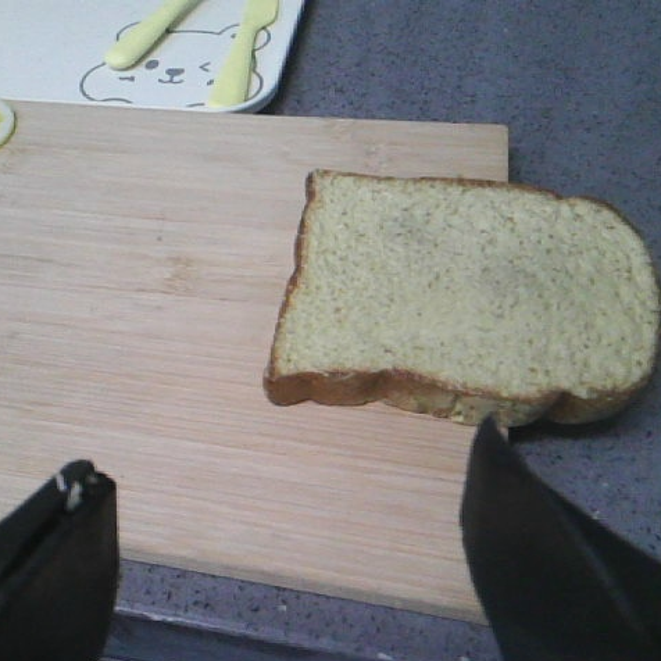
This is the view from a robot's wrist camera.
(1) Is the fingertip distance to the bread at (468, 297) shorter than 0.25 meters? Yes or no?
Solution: Yes
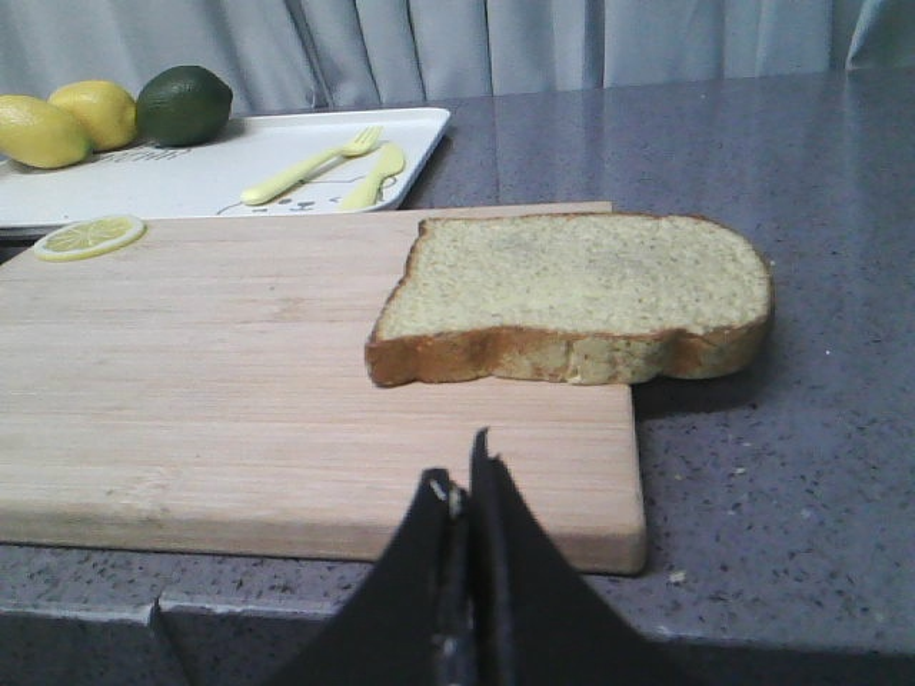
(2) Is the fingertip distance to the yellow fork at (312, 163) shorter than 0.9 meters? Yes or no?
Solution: Yes
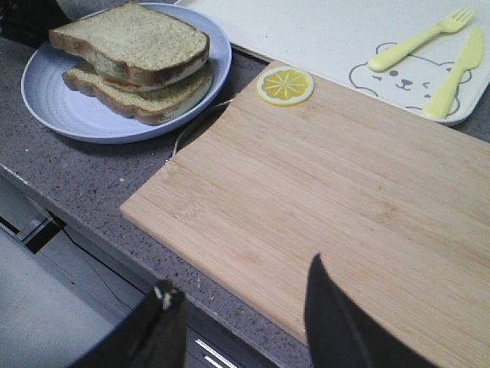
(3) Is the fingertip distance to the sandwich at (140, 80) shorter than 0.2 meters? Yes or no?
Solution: No
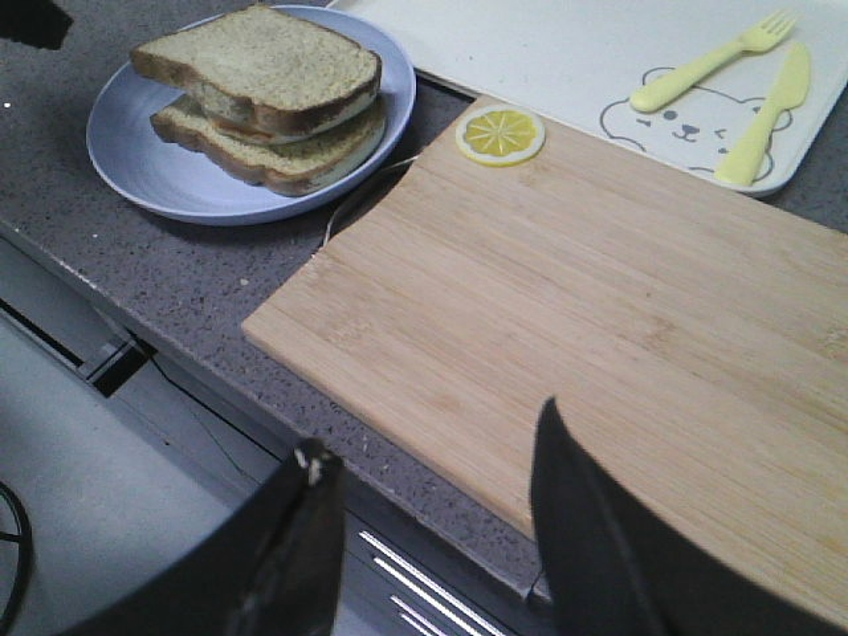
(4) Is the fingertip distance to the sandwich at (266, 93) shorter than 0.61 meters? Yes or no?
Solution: Yes
